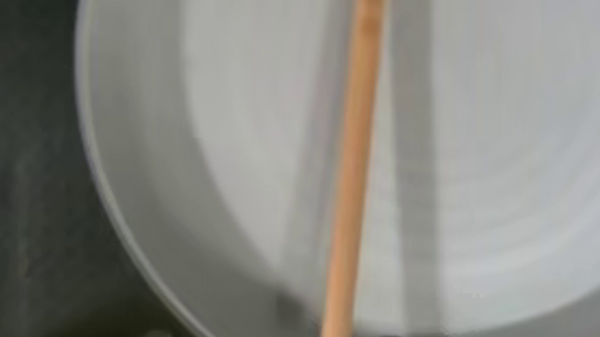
distance from camera to point (x=404, y=25) in cm? Tell me briefly. -> Depth: 19.0 centimetres.
What's the distance from my viewpoint to point (x=410, y=200) in cm? Answer in a sentence. -> I'd say 19.9 centimetres.
Judge whether point (x=33, y=294) lies more than 10 centimetres away from the camera. -> Yep
